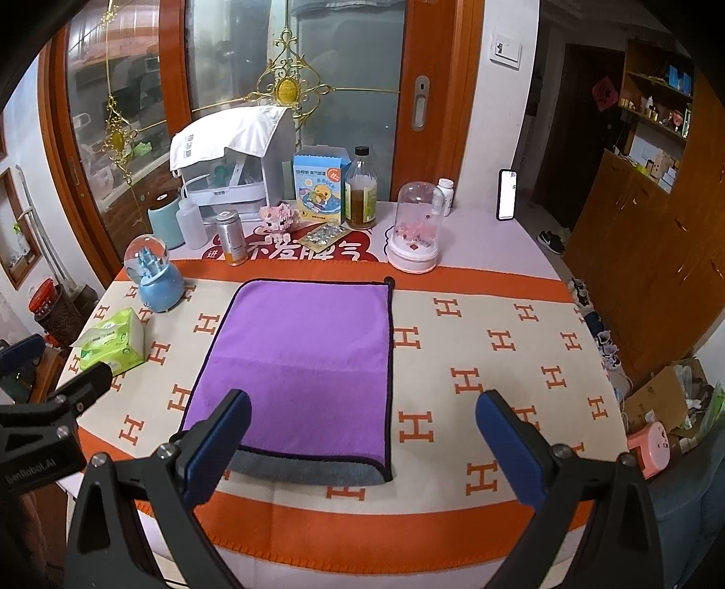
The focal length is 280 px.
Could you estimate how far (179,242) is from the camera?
0.593 meters

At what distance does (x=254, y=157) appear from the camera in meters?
0.542

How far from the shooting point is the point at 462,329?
1.501 feet

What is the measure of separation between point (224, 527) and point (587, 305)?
224.1cm

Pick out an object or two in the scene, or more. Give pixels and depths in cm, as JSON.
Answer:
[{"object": "orange-patterned tablecloth", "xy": [498, 345], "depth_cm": 43.6}]

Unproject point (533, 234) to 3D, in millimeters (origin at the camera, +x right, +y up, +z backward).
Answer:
(1590, 720, -2178)

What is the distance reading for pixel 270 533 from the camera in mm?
237

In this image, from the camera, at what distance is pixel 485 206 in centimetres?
76.7

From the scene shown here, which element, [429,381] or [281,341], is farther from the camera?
[281,341]

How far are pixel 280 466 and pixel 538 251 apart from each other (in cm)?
77.2

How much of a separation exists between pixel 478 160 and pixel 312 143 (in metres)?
0.473

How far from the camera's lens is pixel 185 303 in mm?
469

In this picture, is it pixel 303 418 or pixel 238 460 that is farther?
pixel 303 418

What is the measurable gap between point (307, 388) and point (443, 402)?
0.632 ft

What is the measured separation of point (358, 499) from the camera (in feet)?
0.911

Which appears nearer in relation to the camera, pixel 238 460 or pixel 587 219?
pixel 238 460

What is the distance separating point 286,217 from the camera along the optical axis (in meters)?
0.578

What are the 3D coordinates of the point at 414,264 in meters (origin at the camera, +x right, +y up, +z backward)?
(0.099, 0.093, -0.531)
